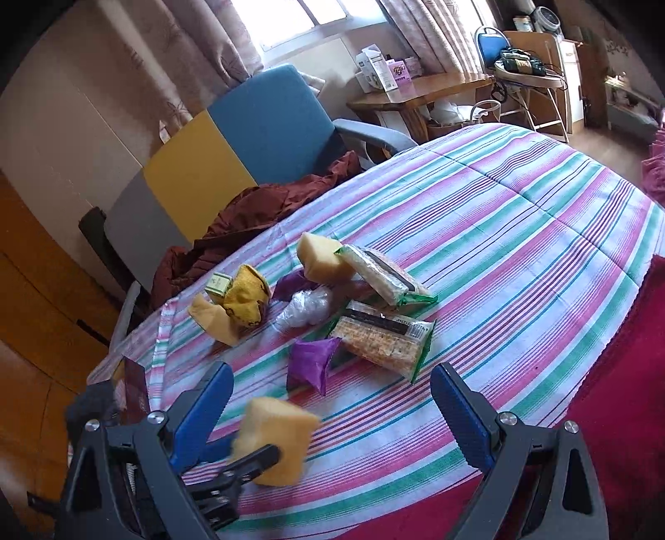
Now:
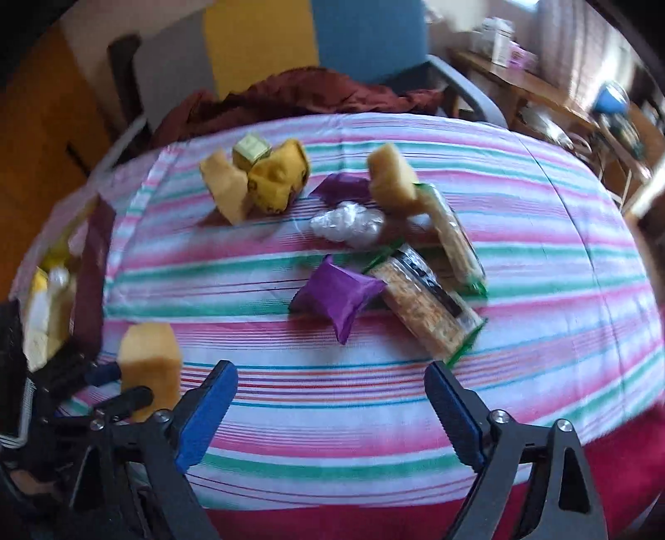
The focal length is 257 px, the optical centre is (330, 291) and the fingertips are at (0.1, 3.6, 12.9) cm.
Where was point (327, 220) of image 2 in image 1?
[286, 313]
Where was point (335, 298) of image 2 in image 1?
[309, 366]
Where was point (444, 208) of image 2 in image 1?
[361, 257]
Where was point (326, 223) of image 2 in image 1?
[285, 316]
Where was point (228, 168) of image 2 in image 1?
[208, 306]
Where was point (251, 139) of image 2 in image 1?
[215, 278]
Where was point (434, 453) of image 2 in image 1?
[441, 452]
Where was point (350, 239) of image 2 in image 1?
[310, 319]
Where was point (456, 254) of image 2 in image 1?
[382, 286]
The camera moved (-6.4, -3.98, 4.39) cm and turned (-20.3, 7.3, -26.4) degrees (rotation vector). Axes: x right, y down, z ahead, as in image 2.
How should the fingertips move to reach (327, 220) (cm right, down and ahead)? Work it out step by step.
In image 1: (286, 313)
Lens distortion: small
Corrected for the turn = (286, 313) rotated by (20.3, -7.3, 26.4) degrees = (265, 190)
Parallax in x = 265 − 327 = -62 px
Pixels from centre = 265 − 330 = -65 px
Depth = (focal length × move right − pixels from centre × move ahead) ÷ parallax = (257 × (-6.4) − (-65) × 4.39) ÷ (-62) = (-1644.8 − (-285.35)) ÷ (-62) = -1359.45 ÷ (-62) = 21.9 cm
Right of the camera ≈ -0.3 cm
Down from the camera ≈ -6.2 cm
Offset = (right, down, depth) − fingertips = (-0.3, -6.2, 21.9) − (0.1, 3.6, 12.9) = (-0.4, -9.8, 9.0) cm
Is that point where the fingertips would close? no
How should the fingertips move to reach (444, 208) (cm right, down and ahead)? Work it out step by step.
In image 1: (361, 257)
Lens distortion: too large to triangulate
Depth ≈ 19.6 cm
Right of the camera ≈ 9.7 cm
Down from the camera ≈ -7.1 cm
Offset = (right, down, depth) − fingertips = (9.7, -7.1, 19.6) − (0.1, 3.6, 12.9) = (9.6, -10.7, 6.7) cm
Is that point where the fingertips would close? no
